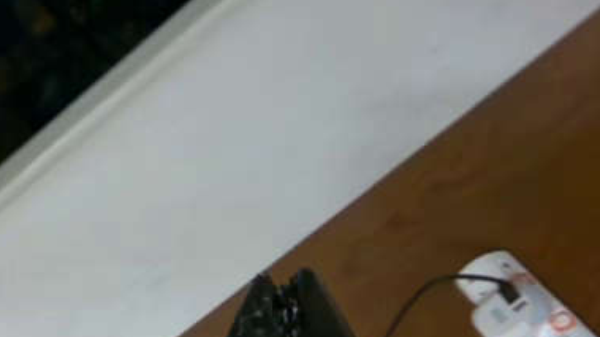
nearest pick (the spot at (328, 109), the spot at (168, 41)): the spot at (168, 41)
depth of the spot at (219, 144): 25.6 inches
the spot at (572, 76) camera distance: 28.3 inches
the spot at (162, 282) depth: 29.3 inches
the spot at (550, 307) distance from lens: 21.2 inches
the spot at (233, 165) distance from viewpoint: 26.6 inches
